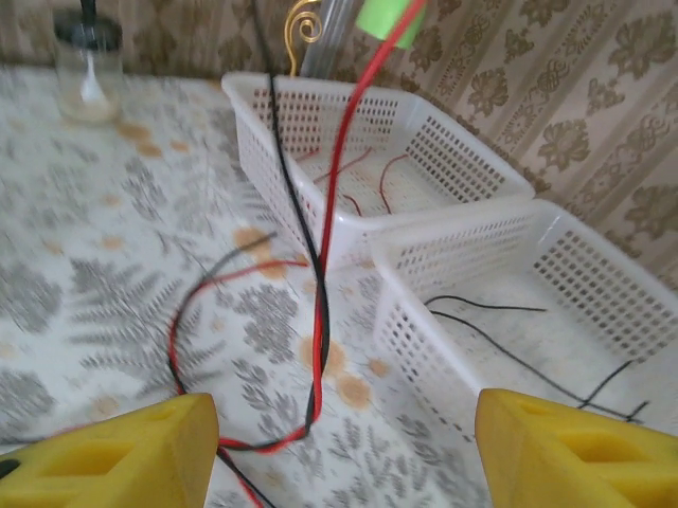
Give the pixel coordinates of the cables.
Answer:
[320,350]

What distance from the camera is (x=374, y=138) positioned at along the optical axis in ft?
2.108

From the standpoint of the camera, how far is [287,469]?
0.930 feet

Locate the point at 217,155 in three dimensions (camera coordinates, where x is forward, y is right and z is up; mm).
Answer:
(525, -158, 126)

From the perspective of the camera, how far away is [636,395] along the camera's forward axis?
44.4 centimetres

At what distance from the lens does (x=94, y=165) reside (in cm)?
43.1

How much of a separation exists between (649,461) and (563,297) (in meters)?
0.522

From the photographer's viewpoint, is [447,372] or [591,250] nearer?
[447,372]

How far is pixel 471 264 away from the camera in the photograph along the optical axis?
18.62 inches

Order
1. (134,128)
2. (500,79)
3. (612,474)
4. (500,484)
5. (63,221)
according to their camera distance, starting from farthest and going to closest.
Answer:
1. (500,79)
2. (134,128)
3. (63,221)
4. (500,484)
5. (612,474)

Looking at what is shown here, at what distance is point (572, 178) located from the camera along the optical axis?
0.559 metres

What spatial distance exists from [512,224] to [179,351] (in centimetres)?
38.4

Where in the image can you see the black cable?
[303, 228]

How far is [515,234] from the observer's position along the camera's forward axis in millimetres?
509

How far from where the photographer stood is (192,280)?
0.369 meters

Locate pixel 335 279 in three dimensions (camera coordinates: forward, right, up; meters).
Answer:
(0.437, -0.007, -0.028)

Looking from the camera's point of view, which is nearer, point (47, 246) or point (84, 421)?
point (84, 421)

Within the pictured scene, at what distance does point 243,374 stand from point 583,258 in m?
0.430

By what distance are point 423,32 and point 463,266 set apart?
442 millimetres

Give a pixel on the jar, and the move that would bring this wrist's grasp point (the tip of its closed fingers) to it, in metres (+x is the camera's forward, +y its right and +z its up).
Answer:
[88,64], offset (0.341, -0.271, 0.237)
